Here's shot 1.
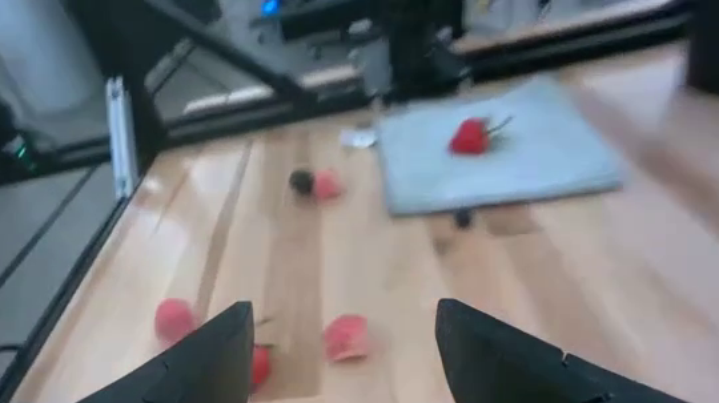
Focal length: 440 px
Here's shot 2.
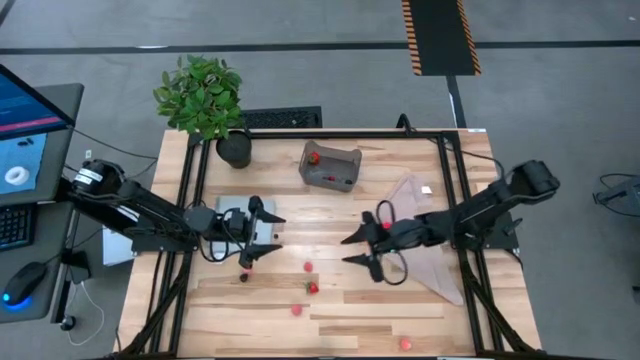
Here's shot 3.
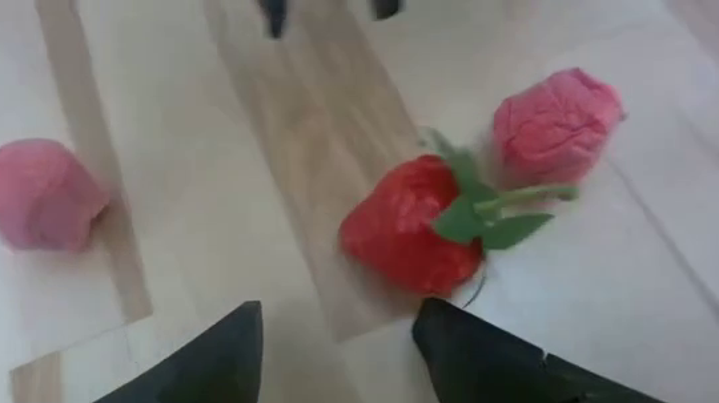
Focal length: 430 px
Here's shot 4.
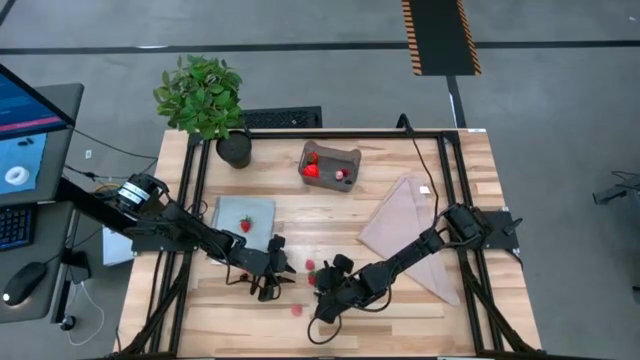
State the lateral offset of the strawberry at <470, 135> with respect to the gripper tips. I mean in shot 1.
Looks like 140 millimeters to the right.
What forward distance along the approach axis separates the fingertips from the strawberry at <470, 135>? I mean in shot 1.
Close to 307 millimeters.
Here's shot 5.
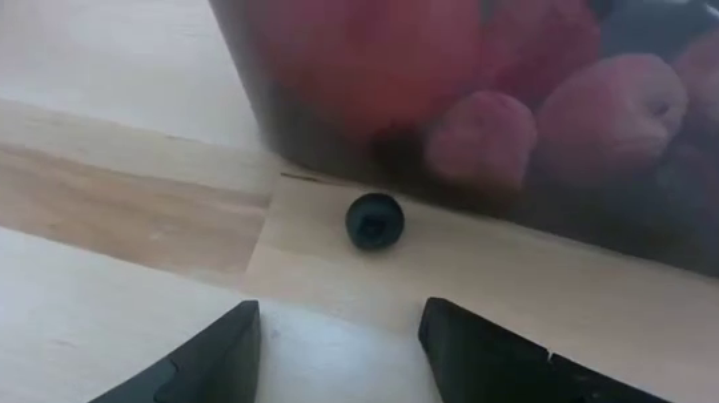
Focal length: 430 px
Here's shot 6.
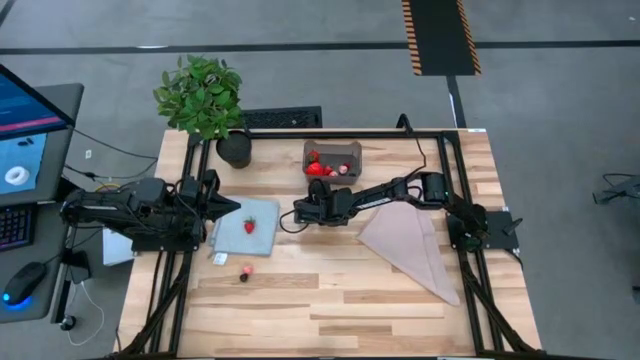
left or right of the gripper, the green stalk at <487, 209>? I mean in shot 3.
It's right for the green stalk at <487, 209>.
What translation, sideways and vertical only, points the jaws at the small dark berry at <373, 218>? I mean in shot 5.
7 millimeters to the right and 22 millimeters up should do it.
